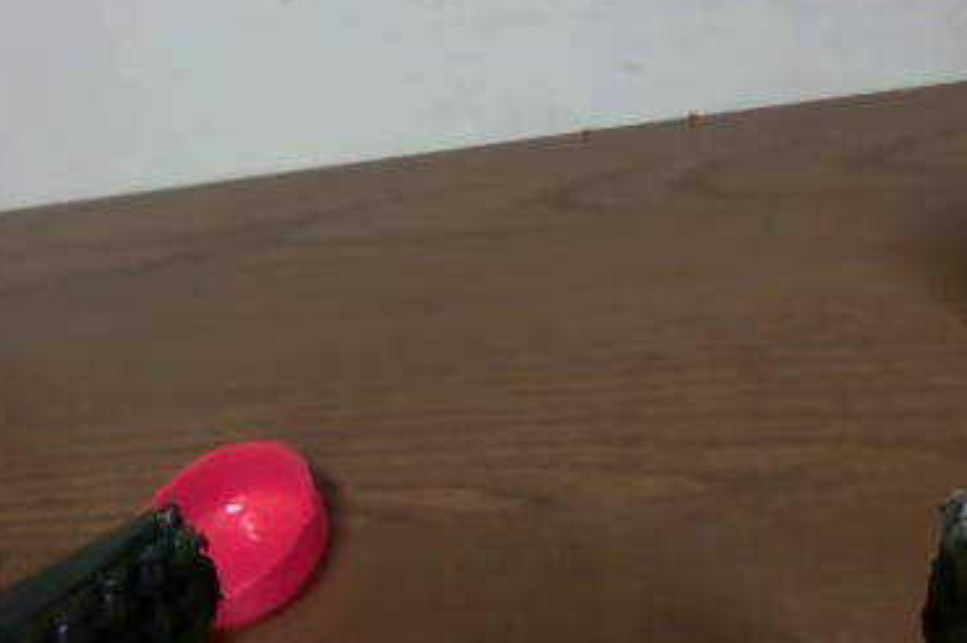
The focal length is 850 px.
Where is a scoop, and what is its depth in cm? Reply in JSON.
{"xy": [246, 497], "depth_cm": 30.8}
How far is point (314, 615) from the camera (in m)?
0.288
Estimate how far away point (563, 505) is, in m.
0.315
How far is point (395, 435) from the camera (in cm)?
36.1
